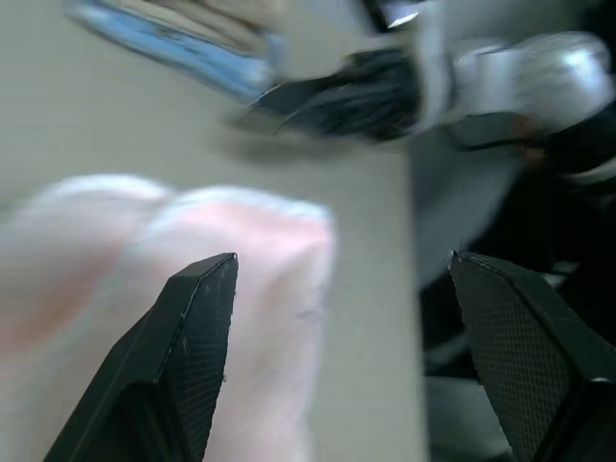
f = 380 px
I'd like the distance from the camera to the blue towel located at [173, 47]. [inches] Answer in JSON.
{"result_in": 12.6}

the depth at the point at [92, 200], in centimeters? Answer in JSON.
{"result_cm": 20.6}

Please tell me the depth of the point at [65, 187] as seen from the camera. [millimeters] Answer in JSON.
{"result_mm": 204}

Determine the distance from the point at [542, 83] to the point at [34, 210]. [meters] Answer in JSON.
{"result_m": 0.340}

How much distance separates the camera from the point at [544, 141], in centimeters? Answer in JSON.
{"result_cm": 31.9}

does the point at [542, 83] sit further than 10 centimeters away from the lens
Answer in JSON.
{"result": true}

